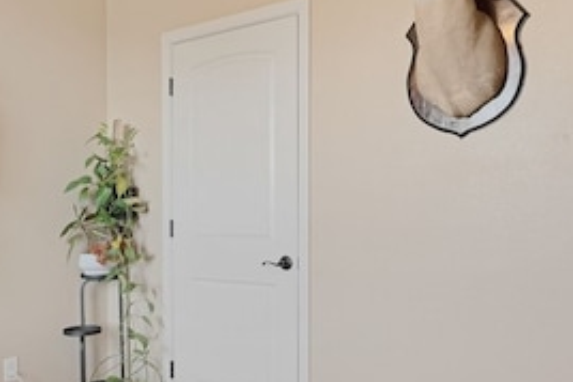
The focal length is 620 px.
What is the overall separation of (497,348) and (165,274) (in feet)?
5.60

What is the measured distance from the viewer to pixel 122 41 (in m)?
3.51

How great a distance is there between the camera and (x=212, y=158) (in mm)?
3130

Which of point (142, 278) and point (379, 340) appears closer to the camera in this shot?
point (379, 340)

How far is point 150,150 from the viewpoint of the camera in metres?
3.36

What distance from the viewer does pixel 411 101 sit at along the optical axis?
2562 mm

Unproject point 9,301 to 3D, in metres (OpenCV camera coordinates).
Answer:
(-1.41, 0.56, 2.96)

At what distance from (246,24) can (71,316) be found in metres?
1.83

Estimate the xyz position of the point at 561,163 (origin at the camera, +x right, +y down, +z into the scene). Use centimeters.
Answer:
(94, -9, 228)

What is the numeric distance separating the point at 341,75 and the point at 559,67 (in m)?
0.85

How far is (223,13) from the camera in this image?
3.13 m

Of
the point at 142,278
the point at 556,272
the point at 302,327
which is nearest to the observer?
the point at 556,272

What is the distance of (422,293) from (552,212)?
0.56m

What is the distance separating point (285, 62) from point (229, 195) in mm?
689

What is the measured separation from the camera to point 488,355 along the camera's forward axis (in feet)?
7.77

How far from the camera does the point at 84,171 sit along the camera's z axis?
11.1 feet

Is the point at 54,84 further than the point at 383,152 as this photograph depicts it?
Yes

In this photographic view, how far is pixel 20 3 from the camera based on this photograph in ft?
10.1

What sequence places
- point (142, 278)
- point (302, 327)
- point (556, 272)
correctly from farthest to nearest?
point (142, 278)
point (302, 327)
point (556, 272)

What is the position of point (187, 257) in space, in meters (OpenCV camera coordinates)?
(-0.54, 0.36, 3.21)

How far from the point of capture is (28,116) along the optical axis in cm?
310

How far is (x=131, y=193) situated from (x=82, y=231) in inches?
13.7

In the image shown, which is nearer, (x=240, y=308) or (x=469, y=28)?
(x=469, y=28)
